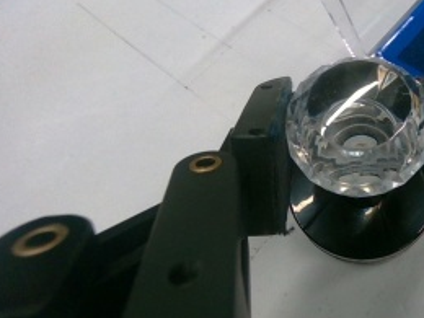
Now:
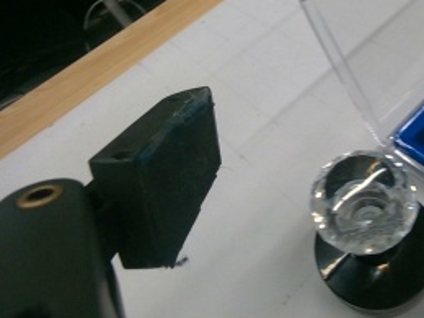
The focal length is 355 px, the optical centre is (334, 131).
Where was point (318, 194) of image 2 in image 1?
[297, 117]
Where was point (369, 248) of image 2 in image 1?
[367, 188]
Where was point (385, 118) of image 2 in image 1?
[365, 33]
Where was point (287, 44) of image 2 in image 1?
out of view
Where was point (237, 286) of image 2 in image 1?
hidden
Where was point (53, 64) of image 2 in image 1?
out of view
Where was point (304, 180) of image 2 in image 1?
hidden
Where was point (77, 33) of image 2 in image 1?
out of view
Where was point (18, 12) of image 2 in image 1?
out of view
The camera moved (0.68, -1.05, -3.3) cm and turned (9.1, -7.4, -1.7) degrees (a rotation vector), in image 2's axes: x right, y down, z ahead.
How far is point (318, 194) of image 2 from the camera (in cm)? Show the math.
Match in image 1: (297, 117)
Lens distortion: small
Without the rotation = (297, 117) rotated by (-9.1, 7.4, 1.7) degrees = (343, 173)
Disparity in x = 343 − 318 = 25 px
Pixels from centre = 343 − 334 = 9 px
Depth = (focal length × move right − pixels from centre × move ahead) / disparity = (355 × 0.68 − 9 × (-3.3)) / 25 = (241.4 − (-29.7)) / 25 = 271.1 / 25 = 10.8 cm
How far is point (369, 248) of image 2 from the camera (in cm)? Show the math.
Match in image 1: (367, 188)
Lens distortion: small
Without the rotation = (367, 188) rotated by (-9.1, 7.4, 1.7) degrees = (414, 252)
Disparity in x = 414 − 369 = 45 px
Pixels from centre = 414 − 334 = 80 px
Depth = (focal length × move right − pixels from centre × move ahead) / disparity = (355 × 0.68 − 80 × (-3.3)) / 45 = (241.4 − (-264)) / 45 = 505.4 / 45 = 11.2 cm
